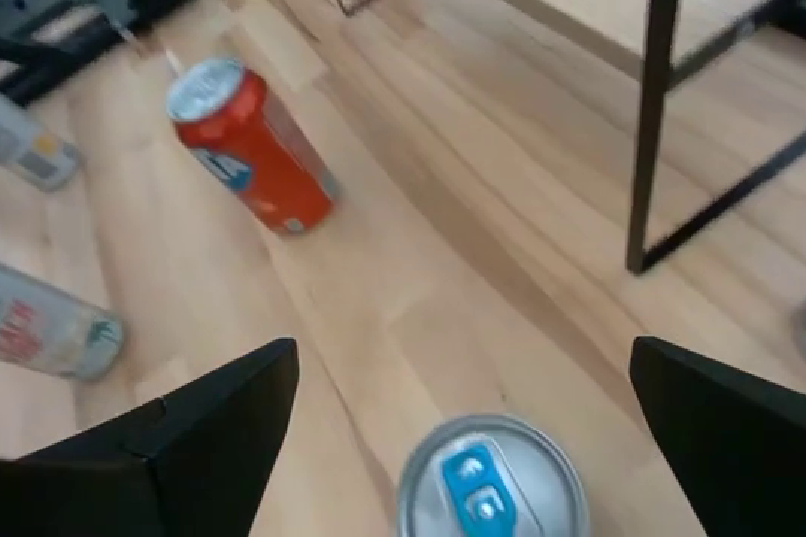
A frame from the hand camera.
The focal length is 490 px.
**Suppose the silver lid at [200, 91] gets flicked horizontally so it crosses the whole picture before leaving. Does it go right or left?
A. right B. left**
A

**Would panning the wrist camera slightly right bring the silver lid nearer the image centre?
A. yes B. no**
B

